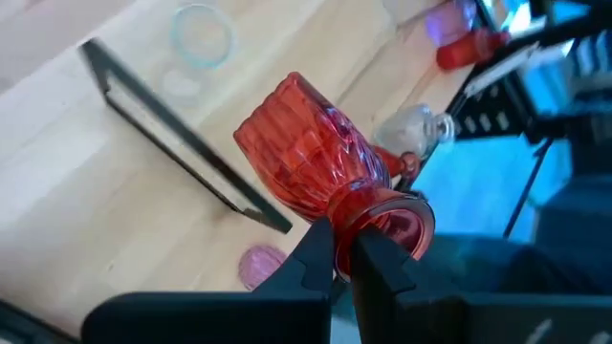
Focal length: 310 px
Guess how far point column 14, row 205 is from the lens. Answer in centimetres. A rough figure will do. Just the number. 32
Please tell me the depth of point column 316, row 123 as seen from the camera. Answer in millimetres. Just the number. 122
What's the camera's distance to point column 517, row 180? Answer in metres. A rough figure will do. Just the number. 2.24
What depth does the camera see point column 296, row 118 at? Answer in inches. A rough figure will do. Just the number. 5
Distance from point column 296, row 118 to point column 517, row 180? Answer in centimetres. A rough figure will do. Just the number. 261
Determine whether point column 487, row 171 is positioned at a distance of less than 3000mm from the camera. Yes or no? yes
